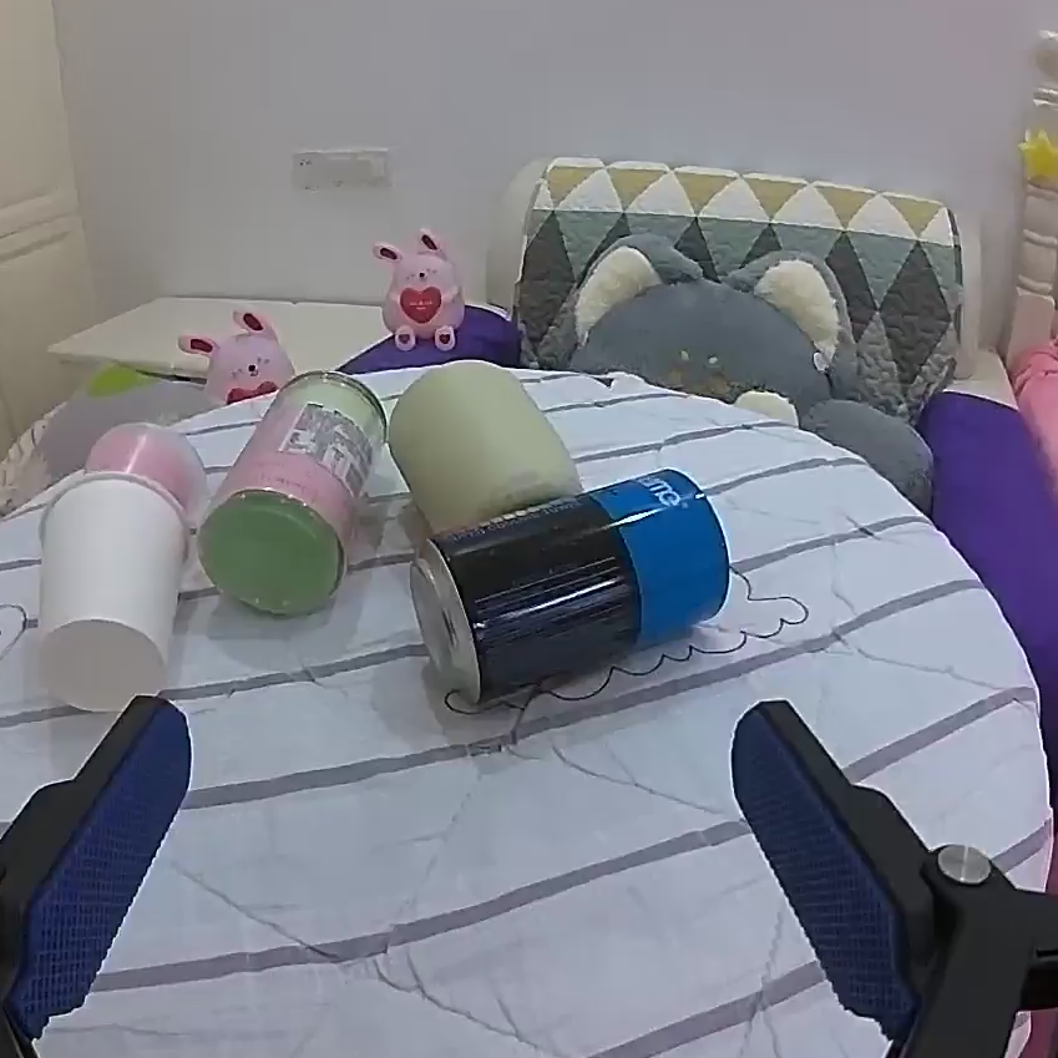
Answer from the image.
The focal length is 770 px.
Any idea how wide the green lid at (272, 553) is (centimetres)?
6.2 centimetres.

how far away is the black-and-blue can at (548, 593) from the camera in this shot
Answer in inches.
10.1 inches.

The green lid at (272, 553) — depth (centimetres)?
31.4 centimetres.

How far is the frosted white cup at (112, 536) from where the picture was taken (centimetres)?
28.6 centimetres.

